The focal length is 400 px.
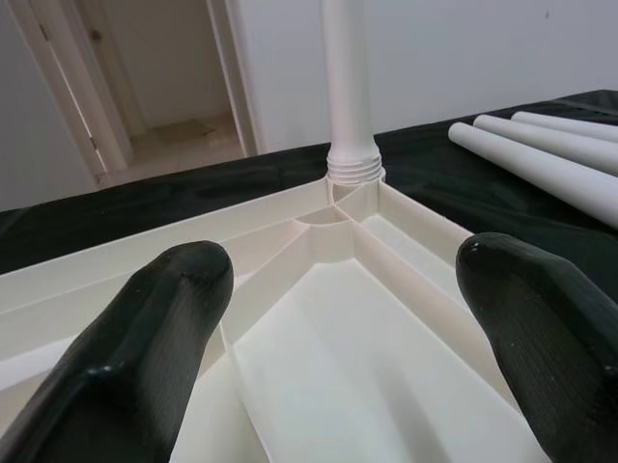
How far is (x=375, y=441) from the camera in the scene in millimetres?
178

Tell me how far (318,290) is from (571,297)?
228 mm

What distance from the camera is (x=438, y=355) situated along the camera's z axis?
0.713 feet

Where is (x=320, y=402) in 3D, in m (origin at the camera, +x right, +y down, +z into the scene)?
(0.004, 0.089, 0.202)

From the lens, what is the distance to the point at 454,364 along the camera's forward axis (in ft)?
0.689

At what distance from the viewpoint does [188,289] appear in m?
0.075

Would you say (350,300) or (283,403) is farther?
(350,300)

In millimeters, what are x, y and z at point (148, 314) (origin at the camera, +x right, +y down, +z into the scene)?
(-27, 14, 64)

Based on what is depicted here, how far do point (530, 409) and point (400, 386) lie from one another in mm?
138

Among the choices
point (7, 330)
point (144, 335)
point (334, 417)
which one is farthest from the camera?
point (7, 330)

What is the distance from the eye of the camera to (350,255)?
1.039 feet

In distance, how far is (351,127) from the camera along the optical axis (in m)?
0.340

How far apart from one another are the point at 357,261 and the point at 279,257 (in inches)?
2.61

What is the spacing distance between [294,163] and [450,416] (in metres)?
0.363

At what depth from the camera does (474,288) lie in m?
0.093

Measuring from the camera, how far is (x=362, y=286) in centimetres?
28.5

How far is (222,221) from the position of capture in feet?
1.030

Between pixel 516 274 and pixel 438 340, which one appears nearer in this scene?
pixel 516 274

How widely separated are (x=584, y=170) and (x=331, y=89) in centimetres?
23.0

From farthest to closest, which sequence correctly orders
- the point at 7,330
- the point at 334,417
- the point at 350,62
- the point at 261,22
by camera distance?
the point at 261,22
the point at 350,62
the point at 7,330
the point at 334,417

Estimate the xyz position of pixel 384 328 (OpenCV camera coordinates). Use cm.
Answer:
(4.5, 6.0, 24.3)

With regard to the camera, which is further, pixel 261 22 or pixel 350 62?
pixel 261 22
